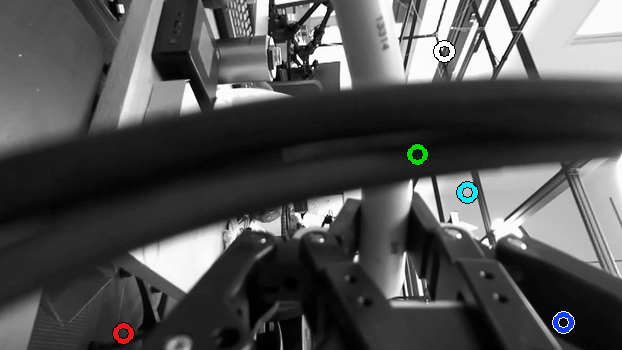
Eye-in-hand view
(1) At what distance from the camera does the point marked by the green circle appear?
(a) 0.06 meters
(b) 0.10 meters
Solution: b
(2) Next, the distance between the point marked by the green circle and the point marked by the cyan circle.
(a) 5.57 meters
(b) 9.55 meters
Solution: a
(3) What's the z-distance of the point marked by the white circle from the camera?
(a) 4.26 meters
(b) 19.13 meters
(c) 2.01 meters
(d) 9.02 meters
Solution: a
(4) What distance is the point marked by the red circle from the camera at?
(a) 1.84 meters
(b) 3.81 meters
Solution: a
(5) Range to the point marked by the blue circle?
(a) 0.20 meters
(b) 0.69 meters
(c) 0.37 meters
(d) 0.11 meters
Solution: d
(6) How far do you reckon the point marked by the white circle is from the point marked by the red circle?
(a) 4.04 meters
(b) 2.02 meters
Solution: a
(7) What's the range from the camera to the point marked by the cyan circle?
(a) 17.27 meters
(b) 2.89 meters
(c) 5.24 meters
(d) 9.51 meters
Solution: c
